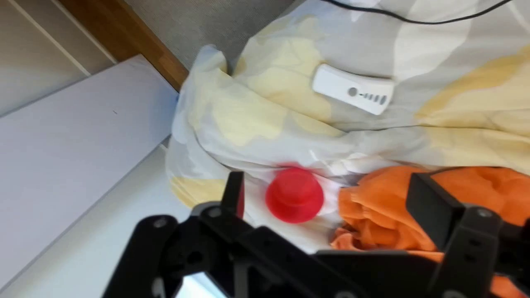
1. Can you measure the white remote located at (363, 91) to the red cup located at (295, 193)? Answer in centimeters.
25.4
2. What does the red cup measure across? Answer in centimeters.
11.3
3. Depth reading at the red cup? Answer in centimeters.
64.2
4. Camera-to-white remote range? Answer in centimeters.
50.6
